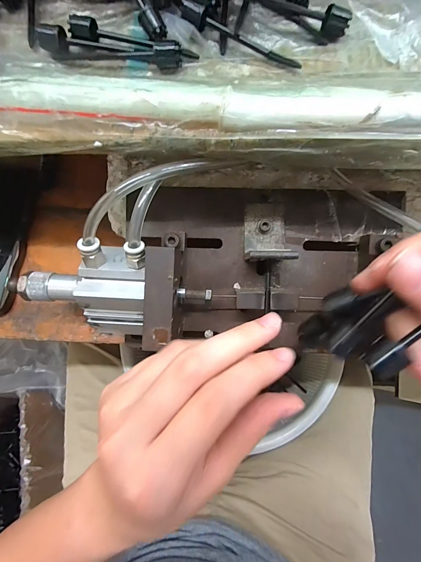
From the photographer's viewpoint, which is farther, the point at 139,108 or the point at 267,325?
the point at 139,108

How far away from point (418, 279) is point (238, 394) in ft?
0.277

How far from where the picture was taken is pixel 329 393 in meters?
0.431

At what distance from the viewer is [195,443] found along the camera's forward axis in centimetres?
11.0

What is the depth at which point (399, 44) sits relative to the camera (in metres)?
0.184

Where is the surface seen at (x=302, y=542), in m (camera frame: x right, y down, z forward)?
(0.108, 0.307, 0.330)

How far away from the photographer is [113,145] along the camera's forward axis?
7.04 inches

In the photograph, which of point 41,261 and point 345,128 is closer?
point 345,128

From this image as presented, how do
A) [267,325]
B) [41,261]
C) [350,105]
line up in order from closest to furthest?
[267,325] < [350,105] < [41,261]

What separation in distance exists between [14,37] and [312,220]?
0.262m

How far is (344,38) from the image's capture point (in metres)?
0.196

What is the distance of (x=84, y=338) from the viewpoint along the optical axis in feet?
0.927

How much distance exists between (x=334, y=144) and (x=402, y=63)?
80 millimetres

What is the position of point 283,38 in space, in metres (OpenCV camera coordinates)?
(0.051, -0.168, 0.194)

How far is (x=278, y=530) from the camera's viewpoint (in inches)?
13.40

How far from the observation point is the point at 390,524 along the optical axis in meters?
0.956

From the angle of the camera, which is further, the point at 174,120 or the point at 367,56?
the point at 367,56

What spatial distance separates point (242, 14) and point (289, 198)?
0.429 ft

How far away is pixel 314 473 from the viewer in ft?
1.228

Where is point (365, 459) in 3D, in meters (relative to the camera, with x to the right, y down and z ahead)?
(0.221, 0.254, 0.400)

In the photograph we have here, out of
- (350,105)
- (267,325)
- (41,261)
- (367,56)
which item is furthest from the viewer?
(41,261)

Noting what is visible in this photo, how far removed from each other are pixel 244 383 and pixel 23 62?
0.785 ft

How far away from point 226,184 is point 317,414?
360 mm
